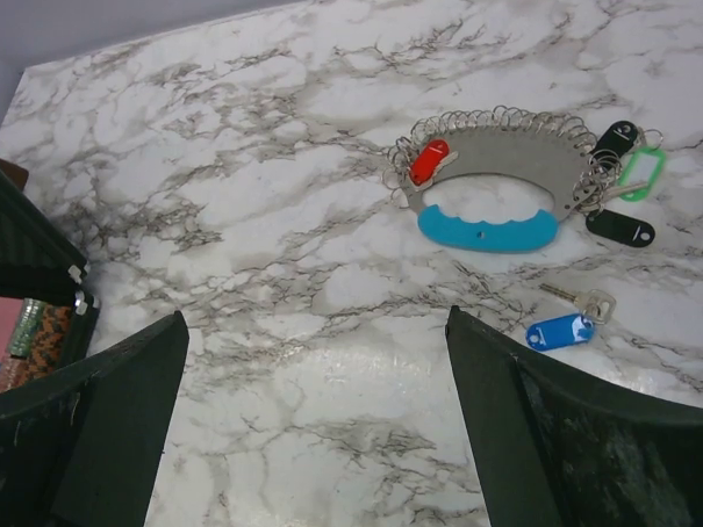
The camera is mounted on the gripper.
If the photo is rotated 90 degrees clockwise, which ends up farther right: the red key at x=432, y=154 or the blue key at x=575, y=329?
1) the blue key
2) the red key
2
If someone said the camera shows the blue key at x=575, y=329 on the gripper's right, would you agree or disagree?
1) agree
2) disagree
1
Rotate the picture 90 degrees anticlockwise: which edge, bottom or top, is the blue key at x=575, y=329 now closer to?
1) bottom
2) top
2
